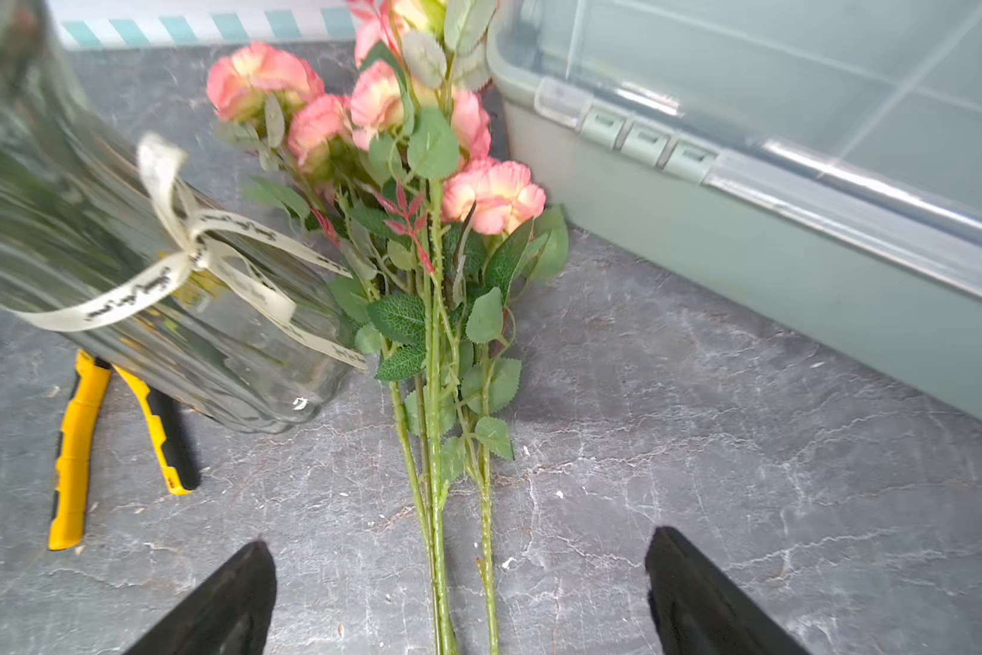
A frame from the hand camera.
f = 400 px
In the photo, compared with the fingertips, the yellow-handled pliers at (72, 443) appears higher.
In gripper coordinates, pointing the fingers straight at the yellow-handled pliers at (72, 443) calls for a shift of 25.7 cm to the left and 8.7 cm down.
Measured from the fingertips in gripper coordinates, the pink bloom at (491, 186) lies 2.0 cm to the right, 6.1 cm up and 18.3 cm forward.
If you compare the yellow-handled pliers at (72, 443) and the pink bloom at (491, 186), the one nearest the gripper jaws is the pink bloom.
